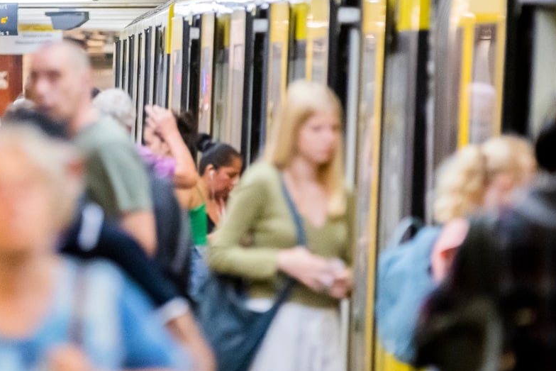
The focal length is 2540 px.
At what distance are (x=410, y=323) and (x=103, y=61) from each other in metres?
50.8

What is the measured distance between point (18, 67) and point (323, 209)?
64342 millimetres

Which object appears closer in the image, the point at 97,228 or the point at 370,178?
the point at 97,228

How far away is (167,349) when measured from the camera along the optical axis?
14.9 ft

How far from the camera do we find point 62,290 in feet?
14.6

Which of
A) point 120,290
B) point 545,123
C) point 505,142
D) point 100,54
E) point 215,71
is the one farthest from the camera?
point 100,54

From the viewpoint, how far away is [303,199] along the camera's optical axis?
8.64 m

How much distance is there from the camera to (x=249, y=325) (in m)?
8.71

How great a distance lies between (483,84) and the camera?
958 cm

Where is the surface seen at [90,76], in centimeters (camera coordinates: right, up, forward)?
(-55, 32, 747)

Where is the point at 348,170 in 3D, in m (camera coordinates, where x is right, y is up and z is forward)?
(0.34, 0.07, 12.36)

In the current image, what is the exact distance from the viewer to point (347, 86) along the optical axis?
12.8 metres

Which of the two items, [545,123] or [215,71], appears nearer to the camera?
[545,123]

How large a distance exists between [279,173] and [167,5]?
16250 mm

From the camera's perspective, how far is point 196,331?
16.6ft

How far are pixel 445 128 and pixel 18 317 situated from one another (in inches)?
267

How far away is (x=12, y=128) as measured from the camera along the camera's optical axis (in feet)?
15.2

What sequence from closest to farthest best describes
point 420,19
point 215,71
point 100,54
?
point 420,19 → point 215,71 → point 100,54

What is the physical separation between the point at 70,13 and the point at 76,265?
4581cm

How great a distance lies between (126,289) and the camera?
15.0 ft

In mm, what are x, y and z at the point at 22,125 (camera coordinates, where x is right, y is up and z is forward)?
(-496, 116, 4925)

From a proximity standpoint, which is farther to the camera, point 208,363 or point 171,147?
point 171,147

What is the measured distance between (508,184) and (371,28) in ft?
14.2
